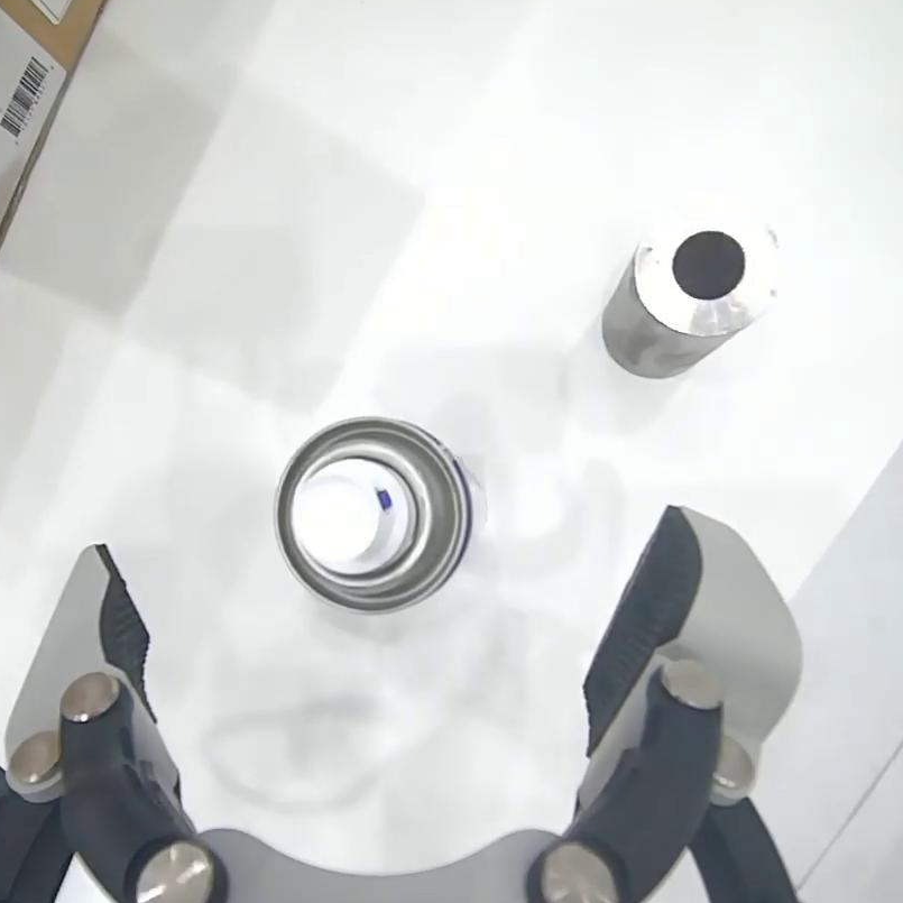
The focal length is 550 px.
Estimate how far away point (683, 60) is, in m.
0.187
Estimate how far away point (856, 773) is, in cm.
68.5
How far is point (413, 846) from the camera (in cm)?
20.8
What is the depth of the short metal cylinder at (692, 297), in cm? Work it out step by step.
Actual span ≈ 3.4 cm
Edge pixels: (645, 239), (727, 339)
Span in pixels = √((727 - 645)² + (339 - 239)²) = 129 px
Distance from the camera = focal length · actual span / span in pixels = 550 · 3.4 / 129 = 14.5 cm
